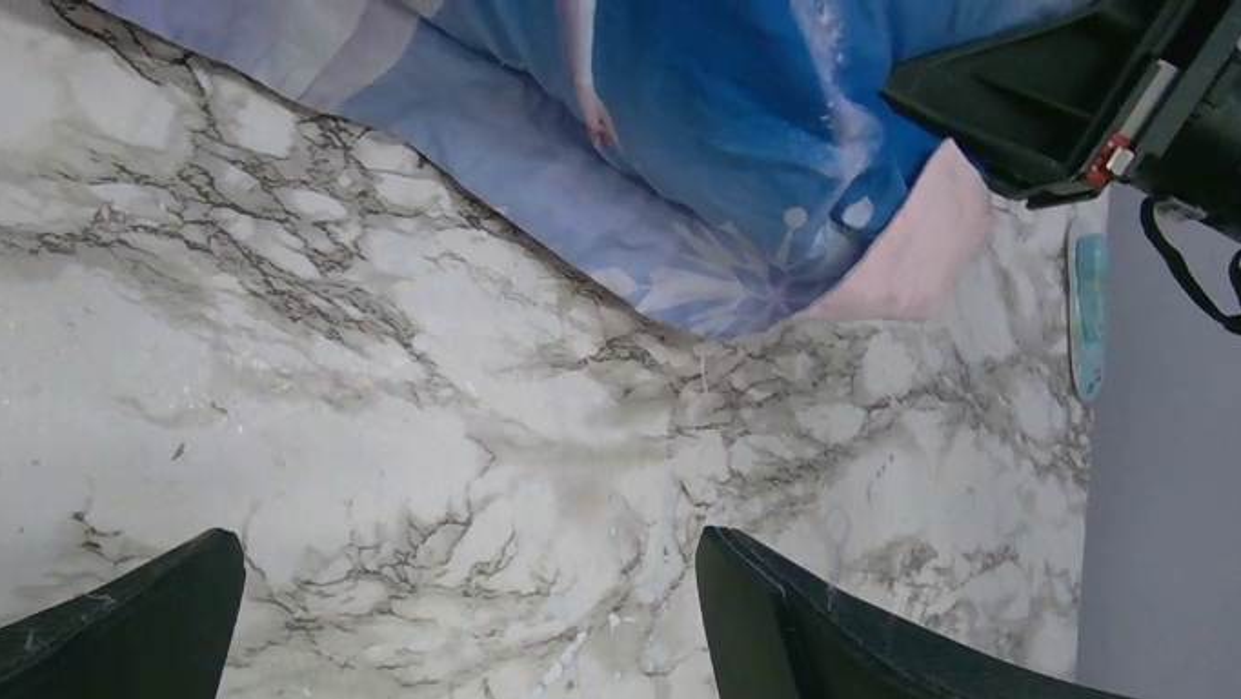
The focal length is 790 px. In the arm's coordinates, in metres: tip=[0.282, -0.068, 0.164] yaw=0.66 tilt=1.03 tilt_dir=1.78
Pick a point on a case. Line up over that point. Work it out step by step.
Case: at (679, 148)
Where the gripper would land: (229, 504)
Offset right in the image ≈ 0.132 m
Offset up in the image ≈ 0.126 m
Image right, in the arm's axes = (cos(yaw), sin(yaw)) = (cos(0.66), sin(0.66)) = (0.790, 0.613)
Image up, in the arm's axes = (-sin(yaw), cos(yaw)) = (-0.613, 0.790)
Move = offset right * image right + offset up * image up = 0.132 * (0.790, 0.613) + 0.126 * (-0.613, 0.790) = (0.027, 0.180) m
Target = tip + move = (0.282, -0.068) + (0.027, 0.180) = (0.309, 0.112) m
Distance to move = sqrt(0.027^2 + 0.180^2) = 0.182 m
Lined up before the move (within 0.02 m)? 0.182 >= 0.02, so no
